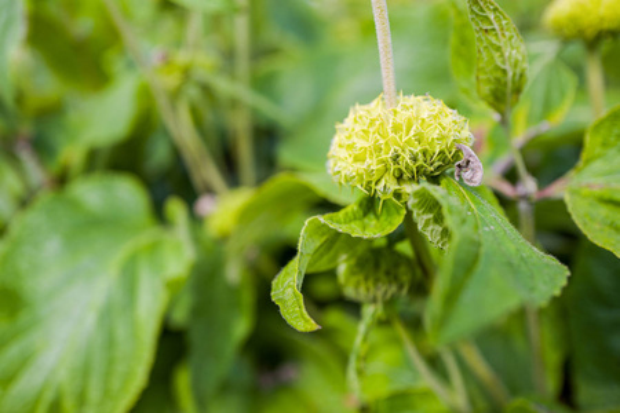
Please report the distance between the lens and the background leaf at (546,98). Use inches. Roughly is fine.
14 inches
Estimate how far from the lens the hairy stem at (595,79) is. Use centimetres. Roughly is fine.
32 centimetres
